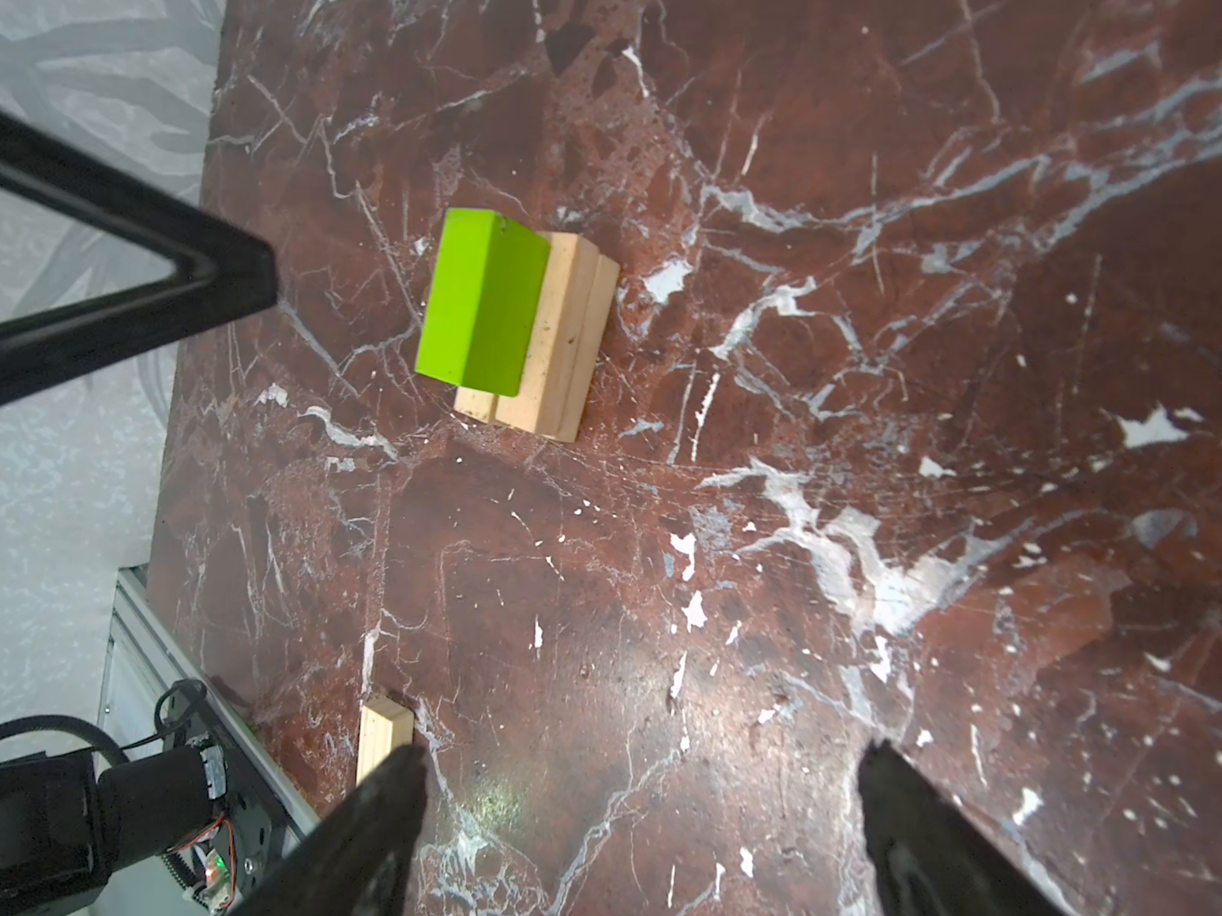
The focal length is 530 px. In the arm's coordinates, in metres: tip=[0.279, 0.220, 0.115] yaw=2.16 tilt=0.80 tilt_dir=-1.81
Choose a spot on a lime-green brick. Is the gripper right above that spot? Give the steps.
Lime-green brick: at (490, 269)
Spot straight below the gripper: (808, 648)
Offset right in the image ≈ -0.092 m
Offset up in the image ≈ 0.125 m
Image right, in the arm's axes = (cos(yaw), sin(yaw)) = (cos(2.16), sin(2.16)) = (-0.556, 0.831)
Image up, in the arm's axes = (-sin(yaw), cos(yaw)) = (-0.831, -0.556)
Move = offset right × image right + offset up × image up = -0.092 × (-0.556, 0.831) + 0.125 × (-0.831, -0.556) = (-0.053, -0.146) m
Target = tip + move = (0.279, 0.220) + (-0.053, -0.146) = (0.226, 0.074) m
Length of the move = √((-0.053)² + (-0.146)²) = 0.155 m
Lined up (within 0.02 m)? 0.155 ≥ 0.02, so no
